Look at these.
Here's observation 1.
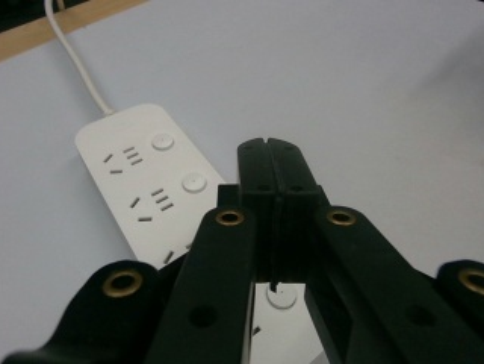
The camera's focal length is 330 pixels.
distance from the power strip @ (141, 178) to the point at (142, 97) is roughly 12.6 centimetres
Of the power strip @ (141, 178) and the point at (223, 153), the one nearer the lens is the power strip @ (141, 178).
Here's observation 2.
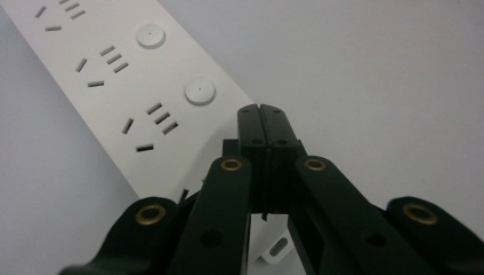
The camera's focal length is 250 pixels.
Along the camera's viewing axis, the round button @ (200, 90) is 11.8 centimetres out.
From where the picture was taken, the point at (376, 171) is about 14.3 centimetres away.
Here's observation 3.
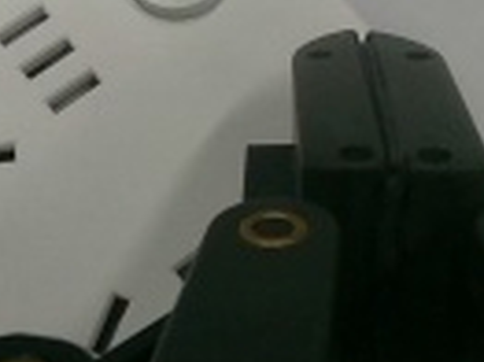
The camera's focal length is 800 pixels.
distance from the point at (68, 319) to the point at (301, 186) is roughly 3.8 centimetres
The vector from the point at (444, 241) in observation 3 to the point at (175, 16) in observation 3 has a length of 5.3 centimetres.
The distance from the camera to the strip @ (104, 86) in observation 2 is 11.8 centimetres.
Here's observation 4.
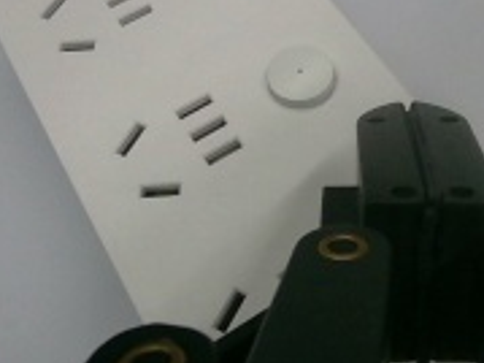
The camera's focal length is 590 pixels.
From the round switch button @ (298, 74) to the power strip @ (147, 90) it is 3.2 centimetres.
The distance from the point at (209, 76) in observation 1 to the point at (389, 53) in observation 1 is 20.4 centimetres.
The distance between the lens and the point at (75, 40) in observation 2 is 12.6 centimetres.
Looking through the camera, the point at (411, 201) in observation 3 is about 8.0 centimetres away.
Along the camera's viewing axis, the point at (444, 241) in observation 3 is 8.0 centimetres out.
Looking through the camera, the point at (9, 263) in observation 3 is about 10.5 centimetres away.
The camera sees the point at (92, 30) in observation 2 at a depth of 12.8 centimetres.
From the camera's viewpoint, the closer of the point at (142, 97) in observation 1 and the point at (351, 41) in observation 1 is the point at (142, 97) in observation 1.
